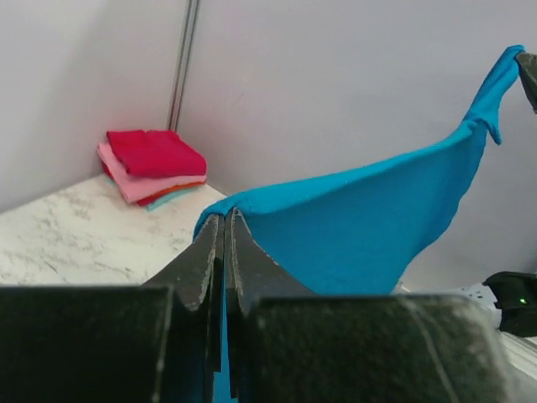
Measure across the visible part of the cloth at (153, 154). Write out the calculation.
Physical size ~ 23.2 cm
Edges: (113, 154), (199, 154)
Apparent size = 199 - 113 = 86 px
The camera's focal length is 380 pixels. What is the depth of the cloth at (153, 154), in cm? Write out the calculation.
Depth = focal length * physical size / apparent size = 380 * 23.2 / 86 = 102.5 cm
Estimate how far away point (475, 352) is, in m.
0.03
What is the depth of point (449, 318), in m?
0.03
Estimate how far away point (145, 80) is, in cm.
107.6
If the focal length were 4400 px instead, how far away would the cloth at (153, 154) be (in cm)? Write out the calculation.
Depth = focal length * physical size / apparent size = 4400 * 23.2 / 86 = 1187.0 cm
